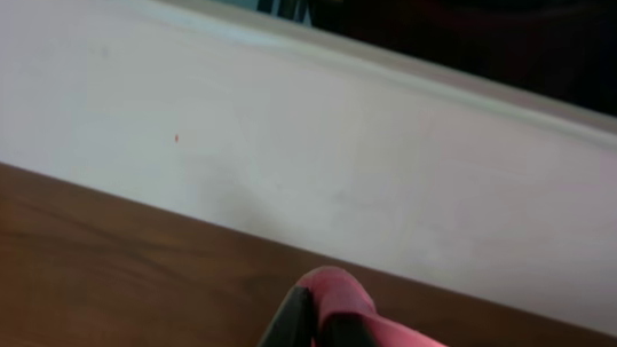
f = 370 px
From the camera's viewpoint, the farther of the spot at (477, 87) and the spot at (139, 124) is the spot at (139, 124).
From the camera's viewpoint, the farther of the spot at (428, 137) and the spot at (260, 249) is the spot at (260, 249).
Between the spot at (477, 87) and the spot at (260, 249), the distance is 0.44 metres.
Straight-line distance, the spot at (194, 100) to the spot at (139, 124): 0.11 metres.
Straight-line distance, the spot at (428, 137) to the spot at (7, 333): 0.62 metres.
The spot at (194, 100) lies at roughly 0.55 metres from the camera.
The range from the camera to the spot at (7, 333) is 0.48 metres.
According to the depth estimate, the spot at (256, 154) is 0.59 metres from the camera.
